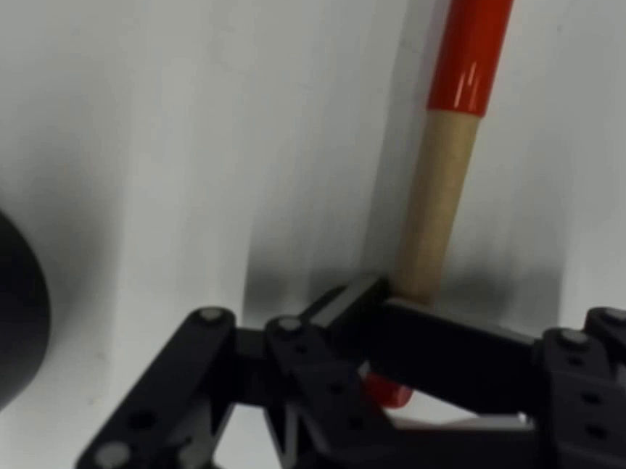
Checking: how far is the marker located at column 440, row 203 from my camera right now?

Around 14.6 centimetres.

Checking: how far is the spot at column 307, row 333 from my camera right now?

Around 12.2 centimetres.

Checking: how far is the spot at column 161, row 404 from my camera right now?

Around 9.6 centimetres.

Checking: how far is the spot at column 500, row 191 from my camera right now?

Around 16.0 centimetres.

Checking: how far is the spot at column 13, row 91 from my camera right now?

Around 15.6 centimetres.

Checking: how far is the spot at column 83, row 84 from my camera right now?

Around 15.6 centimetres.

